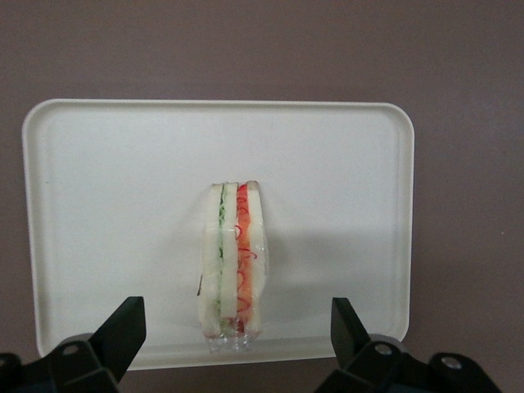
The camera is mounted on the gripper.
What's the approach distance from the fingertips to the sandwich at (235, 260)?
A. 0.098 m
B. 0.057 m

A

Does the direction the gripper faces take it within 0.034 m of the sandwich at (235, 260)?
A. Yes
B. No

A

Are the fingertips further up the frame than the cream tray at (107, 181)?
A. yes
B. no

B

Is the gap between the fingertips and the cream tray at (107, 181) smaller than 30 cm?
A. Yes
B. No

A

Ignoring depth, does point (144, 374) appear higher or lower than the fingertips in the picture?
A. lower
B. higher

A

